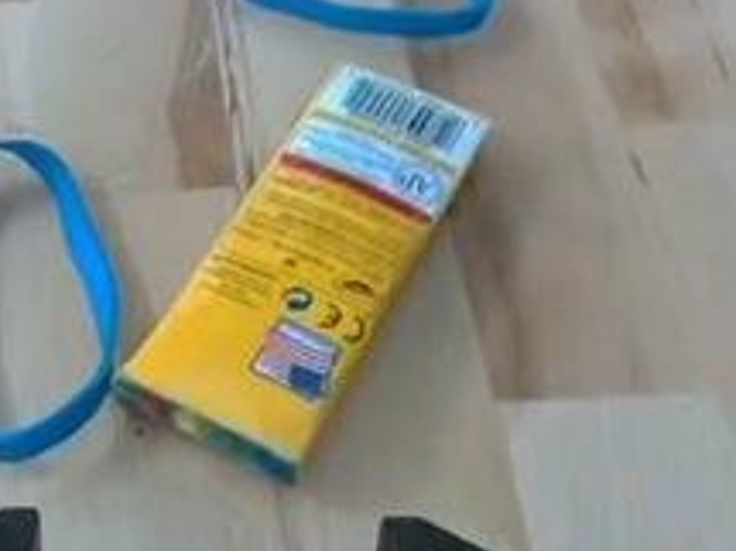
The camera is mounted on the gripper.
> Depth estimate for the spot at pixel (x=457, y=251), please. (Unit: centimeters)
24.3
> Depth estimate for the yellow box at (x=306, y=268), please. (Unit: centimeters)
21.8
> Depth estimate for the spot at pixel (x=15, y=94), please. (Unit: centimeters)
25.2
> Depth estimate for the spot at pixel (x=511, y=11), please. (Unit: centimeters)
29.0
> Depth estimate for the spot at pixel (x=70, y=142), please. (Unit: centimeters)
24.5
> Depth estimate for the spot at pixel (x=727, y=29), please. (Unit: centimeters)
29.5
